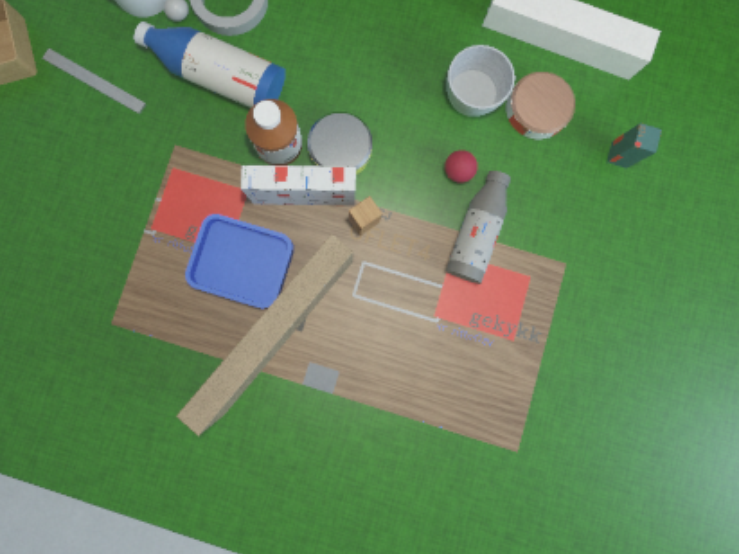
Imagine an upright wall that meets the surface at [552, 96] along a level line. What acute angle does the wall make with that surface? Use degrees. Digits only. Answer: 90
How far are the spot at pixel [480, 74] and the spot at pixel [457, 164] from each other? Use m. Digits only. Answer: 0.15
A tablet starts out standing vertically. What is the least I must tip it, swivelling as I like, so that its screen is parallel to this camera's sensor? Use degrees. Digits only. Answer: 86
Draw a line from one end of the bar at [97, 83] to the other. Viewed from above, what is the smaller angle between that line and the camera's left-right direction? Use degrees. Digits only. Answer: 30
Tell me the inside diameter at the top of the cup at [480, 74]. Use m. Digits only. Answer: 0.08
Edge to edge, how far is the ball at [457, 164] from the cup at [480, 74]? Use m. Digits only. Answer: 0.05
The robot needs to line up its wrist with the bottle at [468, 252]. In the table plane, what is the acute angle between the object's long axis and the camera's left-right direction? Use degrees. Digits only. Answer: 69
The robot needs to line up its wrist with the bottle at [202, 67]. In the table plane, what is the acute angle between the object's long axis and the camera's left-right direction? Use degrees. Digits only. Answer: 24
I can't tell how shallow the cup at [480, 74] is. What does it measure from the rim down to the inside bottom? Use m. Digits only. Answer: 0.05
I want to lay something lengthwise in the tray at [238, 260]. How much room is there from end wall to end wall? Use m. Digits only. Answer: 0.11
